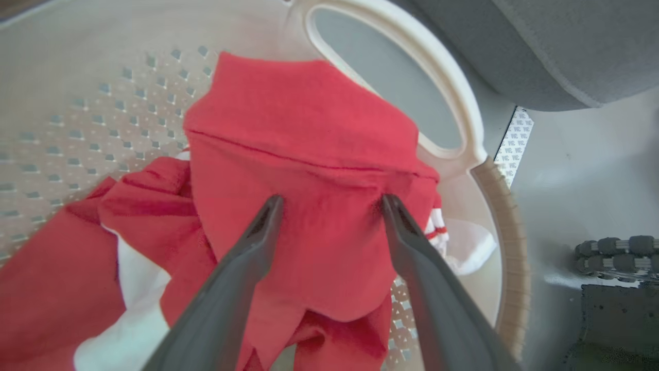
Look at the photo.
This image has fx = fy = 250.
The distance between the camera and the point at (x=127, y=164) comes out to 16.2 cm.
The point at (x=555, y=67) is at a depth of 22.6 cm.
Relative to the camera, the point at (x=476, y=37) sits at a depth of 24.7 cm.
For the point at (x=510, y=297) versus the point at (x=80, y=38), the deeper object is the point at (x=80, y=38).
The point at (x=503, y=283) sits 10.5 cm from the camera.
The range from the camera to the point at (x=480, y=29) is 23.9 cm.
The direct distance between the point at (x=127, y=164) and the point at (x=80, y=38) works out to 11.4 cm.
